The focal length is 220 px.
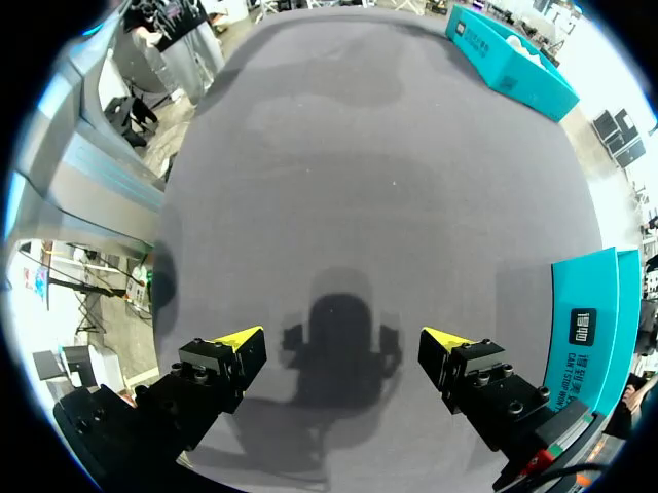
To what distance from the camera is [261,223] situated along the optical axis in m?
0.248

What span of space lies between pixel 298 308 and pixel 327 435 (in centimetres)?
17.6

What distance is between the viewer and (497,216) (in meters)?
0.249

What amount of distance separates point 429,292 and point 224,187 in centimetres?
29.8

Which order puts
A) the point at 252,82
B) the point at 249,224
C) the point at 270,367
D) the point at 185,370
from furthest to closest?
1. the point at 252,82
2. the point at 249,224
3. the point at 270,367
4. the point at 185,370

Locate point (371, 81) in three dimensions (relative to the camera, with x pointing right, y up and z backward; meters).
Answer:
(0.050, 0.305, -0.294)

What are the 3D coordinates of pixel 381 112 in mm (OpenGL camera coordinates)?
(59, 216, -279)

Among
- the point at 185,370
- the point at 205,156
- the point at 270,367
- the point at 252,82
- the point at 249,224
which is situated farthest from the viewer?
the point at 252,82

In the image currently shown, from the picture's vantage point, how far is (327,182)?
257 mm

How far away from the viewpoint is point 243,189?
0.844 ft

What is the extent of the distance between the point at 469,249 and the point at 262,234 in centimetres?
25.7

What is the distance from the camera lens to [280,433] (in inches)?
7.87

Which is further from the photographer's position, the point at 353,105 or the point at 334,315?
the point at 353,105

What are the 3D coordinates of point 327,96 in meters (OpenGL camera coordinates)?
(-0.026, 0.258, -0.287)

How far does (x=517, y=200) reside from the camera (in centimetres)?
25.3

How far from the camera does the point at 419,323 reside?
22.7 cm

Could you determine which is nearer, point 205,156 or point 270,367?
point 270,367

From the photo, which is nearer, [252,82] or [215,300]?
[215,300]

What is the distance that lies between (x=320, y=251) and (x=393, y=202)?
0.343ft

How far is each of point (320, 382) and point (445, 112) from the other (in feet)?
1.453

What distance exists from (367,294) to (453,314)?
110 mm

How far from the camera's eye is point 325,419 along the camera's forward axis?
20.6cm

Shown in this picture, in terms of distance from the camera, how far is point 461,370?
0.200ft
